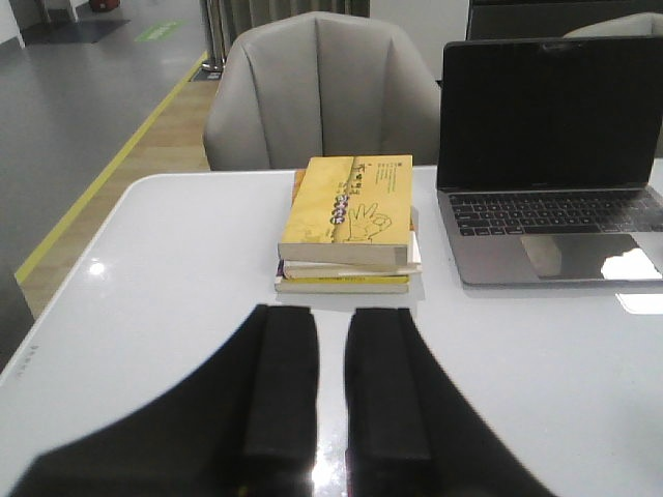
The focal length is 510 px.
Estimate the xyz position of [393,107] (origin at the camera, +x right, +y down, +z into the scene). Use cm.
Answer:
(12.4, -24.2, 103.9)

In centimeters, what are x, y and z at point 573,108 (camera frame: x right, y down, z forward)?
(32.5, -15.8, 69.1)

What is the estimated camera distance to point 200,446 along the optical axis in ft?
0.214

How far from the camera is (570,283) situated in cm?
57.4

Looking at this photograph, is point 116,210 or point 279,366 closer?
point 279,366

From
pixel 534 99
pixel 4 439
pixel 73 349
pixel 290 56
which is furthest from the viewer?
pixel 290 56

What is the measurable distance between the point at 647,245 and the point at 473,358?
288 millimetres

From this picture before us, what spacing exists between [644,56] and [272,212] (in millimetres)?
533

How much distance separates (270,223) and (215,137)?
0.331 metres

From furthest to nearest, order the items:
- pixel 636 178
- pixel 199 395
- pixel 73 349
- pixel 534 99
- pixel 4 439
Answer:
pixel 636 178 > pixel 534 99 > pixel 73 349 > pixel 4 439 > pixel 199 395

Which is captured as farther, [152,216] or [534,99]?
[152,216]

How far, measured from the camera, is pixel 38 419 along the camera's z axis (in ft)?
1.519

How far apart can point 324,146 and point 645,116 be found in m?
0.620

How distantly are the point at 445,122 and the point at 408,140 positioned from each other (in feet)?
1.103

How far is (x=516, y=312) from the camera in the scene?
0.548 metres

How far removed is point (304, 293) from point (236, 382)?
50.8cm

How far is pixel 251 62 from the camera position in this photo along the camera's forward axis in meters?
1.015

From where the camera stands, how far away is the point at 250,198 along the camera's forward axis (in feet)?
2.513

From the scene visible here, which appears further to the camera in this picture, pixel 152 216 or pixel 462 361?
pixel 152 216

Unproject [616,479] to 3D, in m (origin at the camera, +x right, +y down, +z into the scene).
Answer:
(0.220, 0.197, 0.396)

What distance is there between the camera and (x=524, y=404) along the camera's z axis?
0.456 m

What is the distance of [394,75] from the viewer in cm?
102.3

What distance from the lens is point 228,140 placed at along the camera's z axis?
98.2cm
